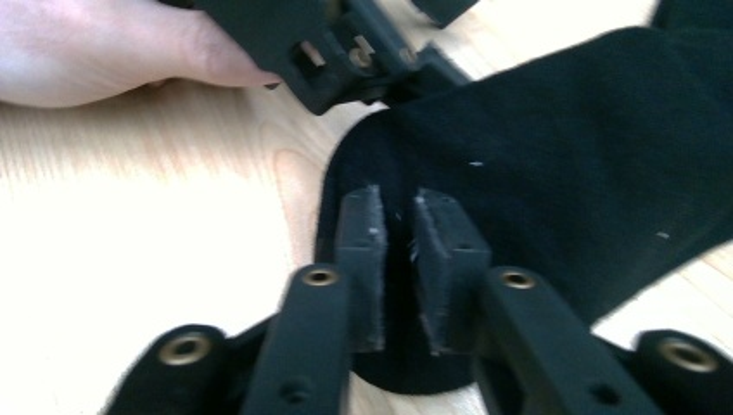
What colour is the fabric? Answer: The fabric is black or very dark navy.
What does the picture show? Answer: A black gripper reaches over a piece of dark fabric on a light wooden surface, with a hand and another black mechanical part near the top.
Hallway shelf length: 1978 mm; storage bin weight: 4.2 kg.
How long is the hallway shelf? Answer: 1978 mm
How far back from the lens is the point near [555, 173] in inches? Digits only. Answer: 4.7
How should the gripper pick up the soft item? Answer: Close the jaws gently on a fold of the fabric and lift it slowly.
